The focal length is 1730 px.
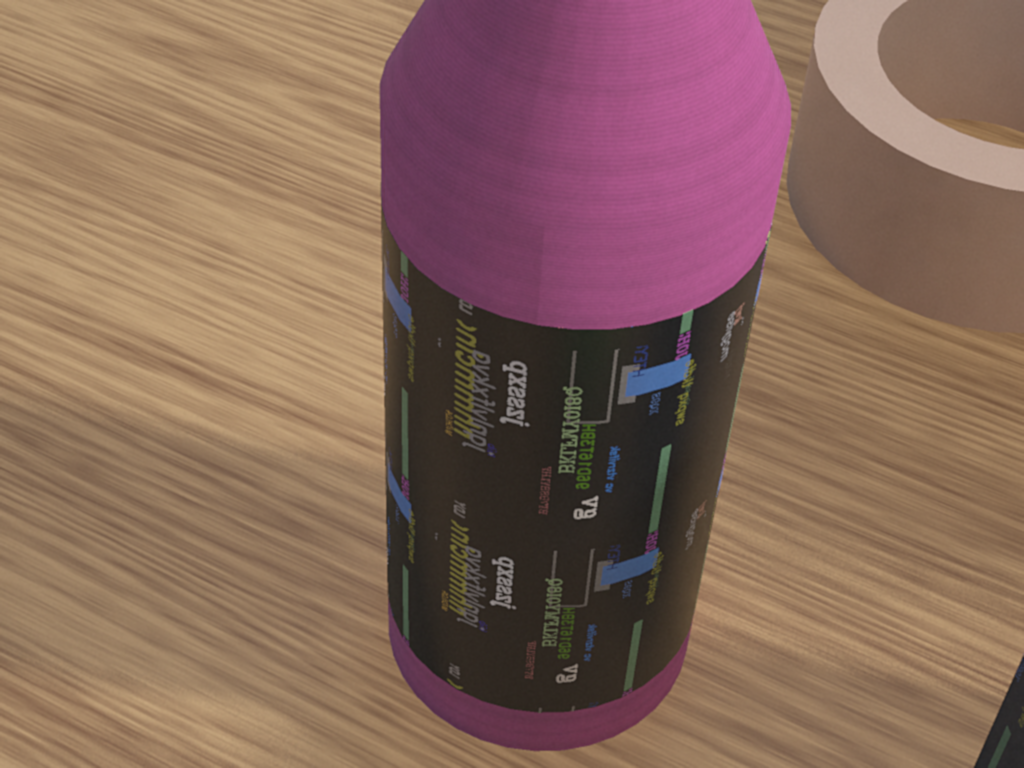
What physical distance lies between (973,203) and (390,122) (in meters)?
0.209

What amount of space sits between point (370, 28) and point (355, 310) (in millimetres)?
128

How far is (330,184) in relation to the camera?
1.619 feet

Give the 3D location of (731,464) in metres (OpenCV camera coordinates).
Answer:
(0.054, 0.020, 0.426)

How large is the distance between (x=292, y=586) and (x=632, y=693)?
0.277 ft

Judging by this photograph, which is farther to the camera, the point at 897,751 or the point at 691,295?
the point at 897,751

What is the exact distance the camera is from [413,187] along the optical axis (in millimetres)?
274

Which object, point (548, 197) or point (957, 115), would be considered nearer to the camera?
point (548, 197)

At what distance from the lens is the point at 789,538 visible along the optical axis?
1.349 ft

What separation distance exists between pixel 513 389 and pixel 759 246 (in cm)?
4.7

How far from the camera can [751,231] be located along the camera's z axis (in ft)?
0.919

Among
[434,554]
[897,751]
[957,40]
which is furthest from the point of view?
[957,40]

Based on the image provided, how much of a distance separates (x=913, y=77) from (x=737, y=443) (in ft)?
0.480

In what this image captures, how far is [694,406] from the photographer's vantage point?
0.989 feet

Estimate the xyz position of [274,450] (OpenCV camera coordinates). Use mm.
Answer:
(-58, 16, 423)

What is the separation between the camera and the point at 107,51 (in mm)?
533

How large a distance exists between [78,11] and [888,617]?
1.046 ft

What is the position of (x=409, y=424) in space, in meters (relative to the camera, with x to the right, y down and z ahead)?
(-0.019, 0.007, 0.316)

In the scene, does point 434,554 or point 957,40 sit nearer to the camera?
point 434,554

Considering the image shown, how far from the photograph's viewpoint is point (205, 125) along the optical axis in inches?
20.07

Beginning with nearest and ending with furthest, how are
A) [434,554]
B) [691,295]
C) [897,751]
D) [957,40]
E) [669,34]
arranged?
[669,34] → [691,295] → [434,554] → [897,751] → [957,40]

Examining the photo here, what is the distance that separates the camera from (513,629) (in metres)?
0.337

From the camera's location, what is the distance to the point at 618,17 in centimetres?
25.1
